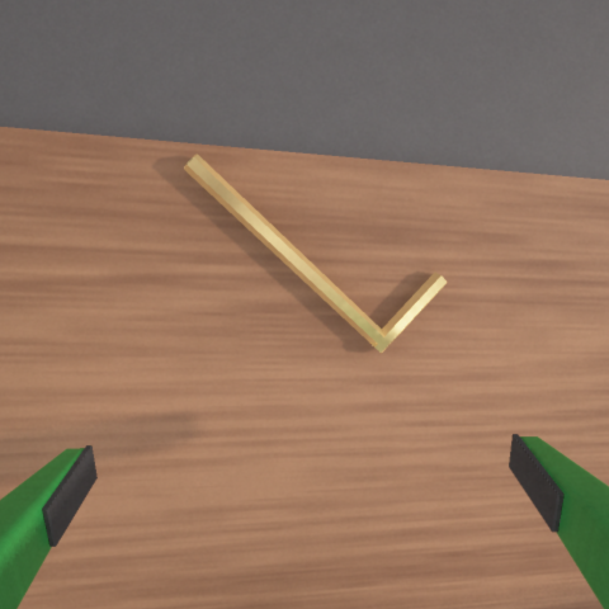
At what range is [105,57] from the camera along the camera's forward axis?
0.363 feet

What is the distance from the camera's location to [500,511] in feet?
0.492

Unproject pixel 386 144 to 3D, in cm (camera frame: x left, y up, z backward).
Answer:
(-2.0, 3.9, -12.5)

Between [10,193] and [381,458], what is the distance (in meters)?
0.110

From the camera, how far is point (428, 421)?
140mm

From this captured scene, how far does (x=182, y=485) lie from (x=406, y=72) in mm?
115

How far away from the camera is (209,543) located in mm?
135

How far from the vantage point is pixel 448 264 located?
132 millimetres

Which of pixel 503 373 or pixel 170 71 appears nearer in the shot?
pixel 170 71

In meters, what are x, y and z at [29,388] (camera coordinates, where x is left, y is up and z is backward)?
(0.063, -0.019, -0.119)

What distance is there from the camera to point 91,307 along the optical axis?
0.118 meters

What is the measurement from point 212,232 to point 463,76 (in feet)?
0.234

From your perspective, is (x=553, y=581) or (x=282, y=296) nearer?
(x=282, y=296)

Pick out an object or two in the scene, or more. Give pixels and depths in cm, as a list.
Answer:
- hex key [307, 267]: 12.2 cm

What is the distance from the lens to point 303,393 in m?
0.132

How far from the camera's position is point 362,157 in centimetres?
12.5
